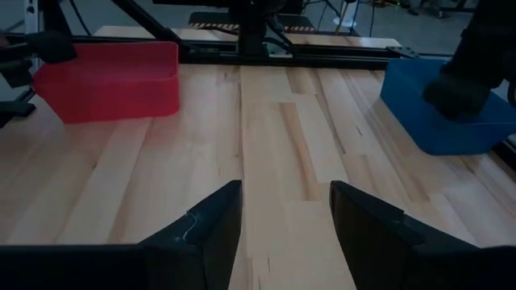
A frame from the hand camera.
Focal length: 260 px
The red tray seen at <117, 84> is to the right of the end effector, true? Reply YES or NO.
NO
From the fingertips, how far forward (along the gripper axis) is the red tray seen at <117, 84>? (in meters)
0.255 meters
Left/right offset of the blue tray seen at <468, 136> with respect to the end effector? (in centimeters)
27.3 centimeters right
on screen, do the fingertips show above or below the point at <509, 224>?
above
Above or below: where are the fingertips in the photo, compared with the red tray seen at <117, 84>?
below
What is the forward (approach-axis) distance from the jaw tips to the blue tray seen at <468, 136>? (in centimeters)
23.9 centimeters
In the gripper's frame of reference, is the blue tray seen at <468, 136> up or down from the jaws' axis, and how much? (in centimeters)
5.5 centimeters down
